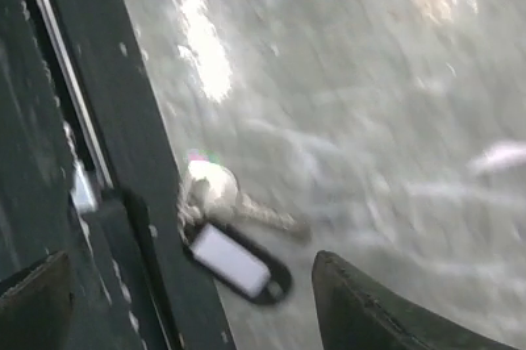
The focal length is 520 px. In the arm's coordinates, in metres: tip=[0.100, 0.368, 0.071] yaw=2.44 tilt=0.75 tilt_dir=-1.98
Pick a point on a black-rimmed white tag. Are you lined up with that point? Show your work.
Black-rimmed white tag: at (220, 249)
Spot straight below the gripper: (236, 222)
Error right in the image ≈ -0.006 m
Error up in the image ≈ -0.012 m
Image right, in the arm's axes = (cos(yaw), sin(yaw)) = (cos(2.44), sin(2.44)) = (-0.764, 0.645)
Image up, in the arm's axes = (-sin(yaw), cos(yaw)) = (-0.645, -0.764)
Move = error right × image right + error up × image up = -0.006 × (-0.764, 0.645) + (-0.012) × (-0.645, -0.764) = (0.012, 0.005) m
Goal = tip + move = (0.100, 0.368) + (0.012, 0.005) = (0.112, 0.373) m
Distance to move = √(0.012² + 0.005²) = 0.013 m
Lined up (within 0.02 m)? 0.013 < 0.02, so yes
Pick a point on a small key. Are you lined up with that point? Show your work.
Small key: at (215, 195)
Spot straight below the gripper: (236, 222)
Error right in the image ≈ -0.008 m
Error up in the image ≈ 0.011 m
Image right, in the arm's axes = (cos(yaw), sin(yaw)) = (cos(2.44), sin(2.44)) = (-0.764, 0.645)
Image up, in the arm's axes = (-sin(yaw), cos(yaw)) = (-0.645, -0.764)
Move = error right × image right + error up × image up = -0.008 × (-0.764, 0.645) + 0.011 × (-0.645, -0.764) = (-0.001, -0.014) m
Goal = tip + move = (0.100, 0.368) + (-0.001, -0.014) = (0.099, 0.354) m
Distance to move = √((-0.001)² + (-0.014)²) = 0.014 m
Lined up (within 0.02 m)? 0.014 < 0.02, so yes
